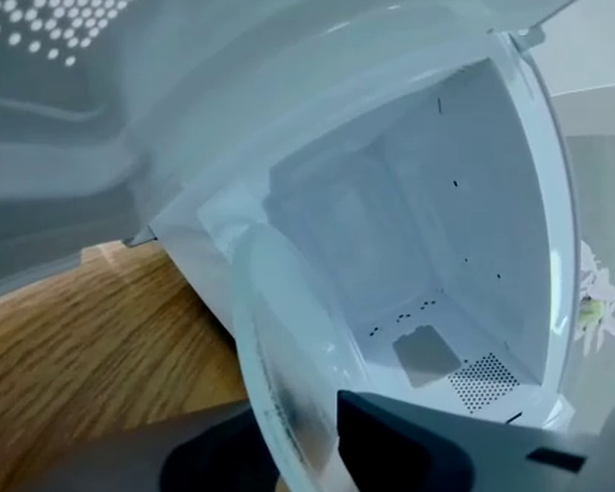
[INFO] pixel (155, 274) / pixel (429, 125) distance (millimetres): 241
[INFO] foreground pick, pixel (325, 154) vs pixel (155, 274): pixel (155, 274)
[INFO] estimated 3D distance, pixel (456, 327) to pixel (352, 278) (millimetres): 180
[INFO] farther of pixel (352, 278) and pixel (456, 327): pixel (352, 278)
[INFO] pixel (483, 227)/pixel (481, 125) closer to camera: pixel (481, 125)
